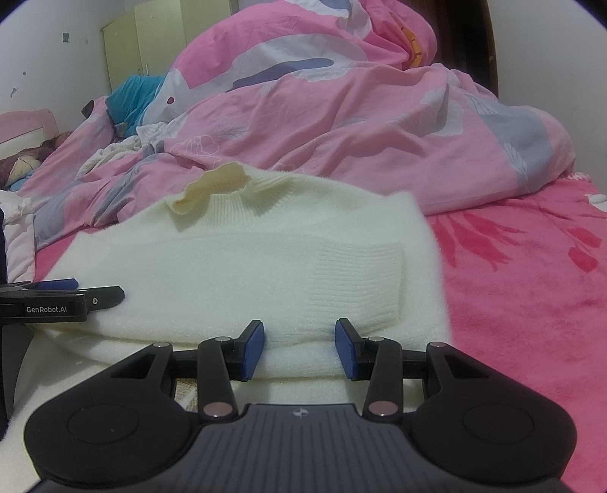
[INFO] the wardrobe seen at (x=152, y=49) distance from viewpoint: 137.1 cm.
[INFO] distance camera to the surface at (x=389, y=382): 7.2 cm.
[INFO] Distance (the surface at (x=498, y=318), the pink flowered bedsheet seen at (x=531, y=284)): 5.9 cm.
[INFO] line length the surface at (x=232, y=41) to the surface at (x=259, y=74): 13.5 cm.
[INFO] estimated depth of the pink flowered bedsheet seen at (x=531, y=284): 17.7 cm.
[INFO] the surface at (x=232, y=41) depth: 51.3 cm.
